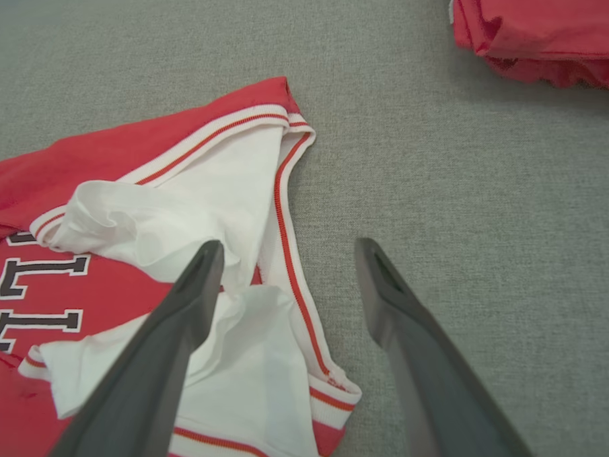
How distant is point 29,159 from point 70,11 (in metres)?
0.212

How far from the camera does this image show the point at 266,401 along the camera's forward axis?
15.2 cm

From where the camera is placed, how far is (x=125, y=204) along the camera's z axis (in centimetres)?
16.4

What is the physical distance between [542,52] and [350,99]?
9.8 centimetres

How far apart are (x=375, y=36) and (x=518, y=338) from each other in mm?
205

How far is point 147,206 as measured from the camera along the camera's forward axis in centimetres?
16.4

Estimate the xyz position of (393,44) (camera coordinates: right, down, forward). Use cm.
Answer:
(6.0, -12.5, 22.8)

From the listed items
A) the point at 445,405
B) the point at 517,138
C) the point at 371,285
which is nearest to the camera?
the point at 445,405

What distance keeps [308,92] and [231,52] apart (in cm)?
7.5

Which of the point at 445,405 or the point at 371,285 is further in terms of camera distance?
the point at 371,285

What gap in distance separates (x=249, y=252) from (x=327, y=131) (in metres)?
0.092

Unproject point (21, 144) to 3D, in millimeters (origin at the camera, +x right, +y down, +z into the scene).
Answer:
(-215, -64, 229)

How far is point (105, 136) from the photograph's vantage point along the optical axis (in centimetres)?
20.7

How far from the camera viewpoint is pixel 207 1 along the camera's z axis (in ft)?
0.905

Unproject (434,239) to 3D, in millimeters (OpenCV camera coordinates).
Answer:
(65, 5, 176)

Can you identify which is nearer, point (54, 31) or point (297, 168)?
point (297, 168)

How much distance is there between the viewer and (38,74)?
0.859 ft

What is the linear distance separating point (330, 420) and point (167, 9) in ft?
1.099

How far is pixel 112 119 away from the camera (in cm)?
22.7

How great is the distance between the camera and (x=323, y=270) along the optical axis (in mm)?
174

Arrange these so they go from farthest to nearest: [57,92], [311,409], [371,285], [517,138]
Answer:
[57,92] → [517,138] → [311,409] → [371,285]

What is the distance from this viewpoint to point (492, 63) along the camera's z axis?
0.195 meters
